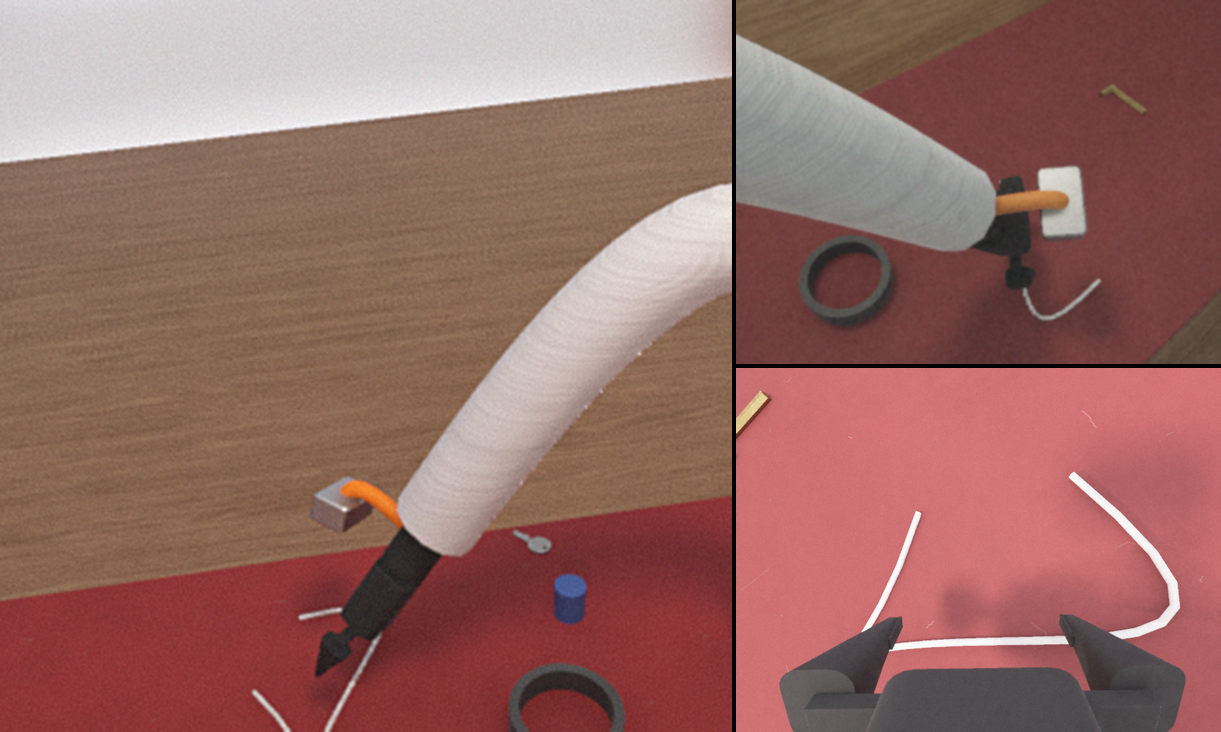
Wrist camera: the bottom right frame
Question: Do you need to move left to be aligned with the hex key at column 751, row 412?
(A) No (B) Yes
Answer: B

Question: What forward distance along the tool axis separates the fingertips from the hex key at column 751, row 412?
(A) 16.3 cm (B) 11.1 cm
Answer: A

